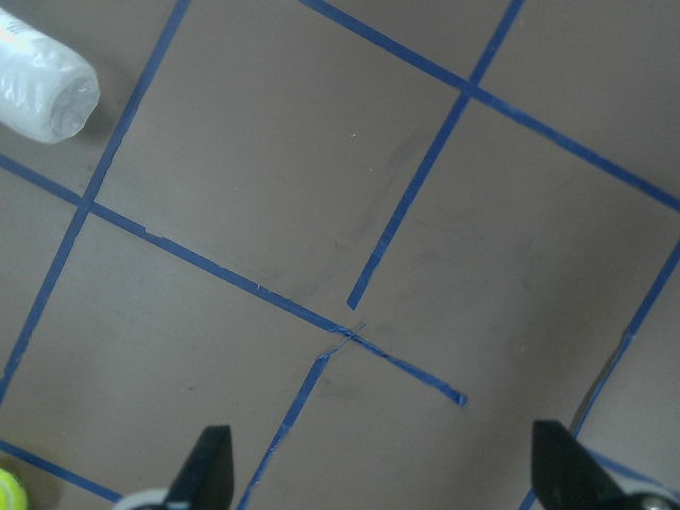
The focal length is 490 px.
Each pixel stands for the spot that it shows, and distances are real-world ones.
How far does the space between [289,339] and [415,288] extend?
0.122 metres

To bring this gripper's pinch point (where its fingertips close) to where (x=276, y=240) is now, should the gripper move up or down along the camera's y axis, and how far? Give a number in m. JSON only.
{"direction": "up", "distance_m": 0.072}

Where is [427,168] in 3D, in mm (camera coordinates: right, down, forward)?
(75, -77, 428)

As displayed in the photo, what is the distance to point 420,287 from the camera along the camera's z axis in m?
0.441

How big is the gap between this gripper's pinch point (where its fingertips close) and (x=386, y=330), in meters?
0.287

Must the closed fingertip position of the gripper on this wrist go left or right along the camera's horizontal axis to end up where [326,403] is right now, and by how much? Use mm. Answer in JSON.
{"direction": "left", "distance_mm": 26}

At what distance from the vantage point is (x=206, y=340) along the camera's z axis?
44.4 cm

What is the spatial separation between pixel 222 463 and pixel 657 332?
1.478ft

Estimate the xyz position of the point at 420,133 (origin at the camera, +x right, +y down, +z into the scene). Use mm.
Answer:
(68, -106, 424)

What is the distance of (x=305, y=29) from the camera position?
0.412m

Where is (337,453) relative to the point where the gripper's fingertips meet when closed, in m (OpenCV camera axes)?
(-0.016, 0.125, 0.299)

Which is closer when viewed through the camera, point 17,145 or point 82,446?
point 17,145

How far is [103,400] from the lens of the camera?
449 millimetres

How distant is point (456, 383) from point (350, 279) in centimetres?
13.7

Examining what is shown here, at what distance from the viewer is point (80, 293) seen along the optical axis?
43.6 cm

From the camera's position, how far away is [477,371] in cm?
45.2

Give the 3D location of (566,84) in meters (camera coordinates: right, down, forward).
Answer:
(0.193, -0.148, 0.422)

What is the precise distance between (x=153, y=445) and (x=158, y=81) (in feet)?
1.068

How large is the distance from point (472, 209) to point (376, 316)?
4.97 inches

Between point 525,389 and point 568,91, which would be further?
point 525,389

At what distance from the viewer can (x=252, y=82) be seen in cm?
41.7

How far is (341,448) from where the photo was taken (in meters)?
0.458

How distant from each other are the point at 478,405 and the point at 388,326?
0.371 ft

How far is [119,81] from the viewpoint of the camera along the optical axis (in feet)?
1.364
